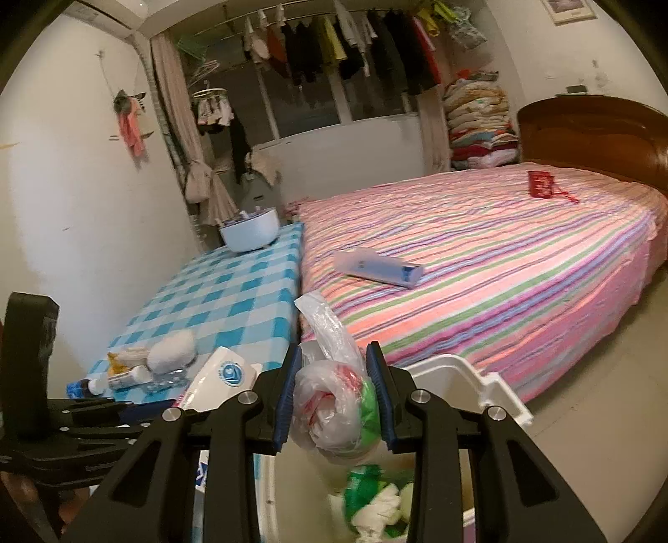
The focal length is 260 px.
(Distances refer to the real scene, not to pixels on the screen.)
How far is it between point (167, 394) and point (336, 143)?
2.72m

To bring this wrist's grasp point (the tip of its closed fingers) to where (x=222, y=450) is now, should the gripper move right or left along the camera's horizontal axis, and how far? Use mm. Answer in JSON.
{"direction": "left", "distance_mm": 33}

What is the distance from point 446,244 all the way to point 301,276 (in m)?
0.36

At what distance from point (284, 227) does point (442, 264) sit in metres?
0.80

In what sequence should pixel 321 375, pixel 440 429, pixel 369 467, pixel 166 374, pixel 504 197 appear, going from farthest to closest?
pixel 504 197 → pixel 166 374 → pixel 369 467 → pixel 321 375 → pixel 440 429

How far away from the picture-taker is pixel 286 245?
32.01 inches

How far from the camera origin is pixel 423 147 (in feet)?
8.18

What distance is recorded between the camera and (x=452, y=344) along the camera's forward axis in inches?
13.04

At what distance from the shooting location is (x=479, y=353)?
34.7 centimetres

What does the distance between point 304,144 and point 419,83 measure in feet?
4.44

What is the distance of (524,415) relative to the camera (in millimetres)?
147

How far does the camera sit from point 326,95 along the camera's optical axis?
2.21 m

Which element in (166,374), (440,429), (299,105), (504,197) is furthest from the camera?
(299,105)

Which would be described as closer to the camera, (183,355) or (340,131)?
(183,355)

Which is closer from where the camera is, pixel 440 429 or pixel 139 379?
pixel 440 429

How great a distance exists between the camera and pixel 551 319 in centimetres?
35.4

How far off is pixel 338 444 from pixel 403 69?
251.0cm

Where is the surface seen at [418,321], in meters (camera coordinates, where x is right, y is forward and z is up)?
(0.113, 0.327, -0.050)

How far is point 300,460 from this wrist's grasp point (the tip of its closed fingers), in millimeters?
200

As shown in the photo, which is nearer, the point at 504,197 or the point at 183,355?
the point at 183,355

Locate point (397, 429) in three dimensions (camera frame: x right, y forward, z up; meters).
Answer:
(0.019, 0.068, -0.044)

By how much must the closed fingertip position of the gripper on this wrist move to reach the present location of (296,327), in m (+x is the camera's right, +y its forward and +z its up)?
(-0.065, 0.309, -0.038)

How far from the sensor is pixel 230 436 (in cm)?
6.3

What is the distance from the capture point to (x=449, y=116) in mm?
2098

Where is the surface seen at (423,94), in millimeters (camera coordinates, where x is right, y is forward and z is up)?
(967, 2085, 2045)

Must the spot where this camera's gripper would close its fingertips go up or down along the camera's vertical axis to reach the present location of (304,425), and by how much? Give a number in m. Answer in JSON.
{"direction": "down", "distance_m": 0.025}

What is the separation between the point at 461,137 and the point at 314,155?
5.090ft
